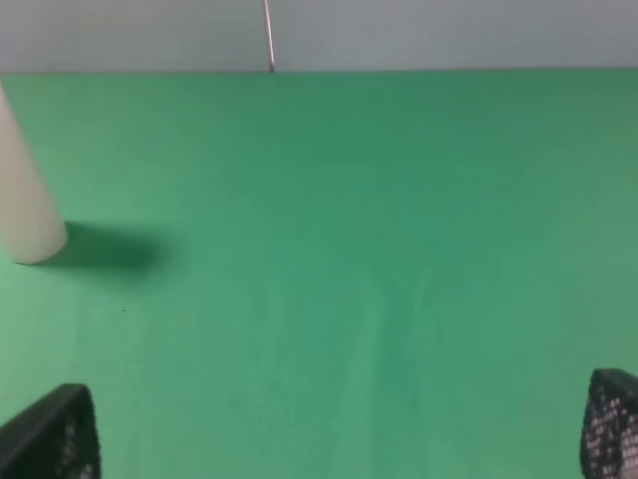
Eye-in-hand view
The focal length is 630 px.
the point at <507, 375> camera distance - 42.0cm
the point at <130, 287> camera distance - 47.6cm
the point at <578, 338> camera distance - 44.1cm
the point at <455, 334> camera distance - 44.3cm
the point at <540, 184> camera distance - 55.4cm
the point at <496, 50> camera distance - 68.3cm
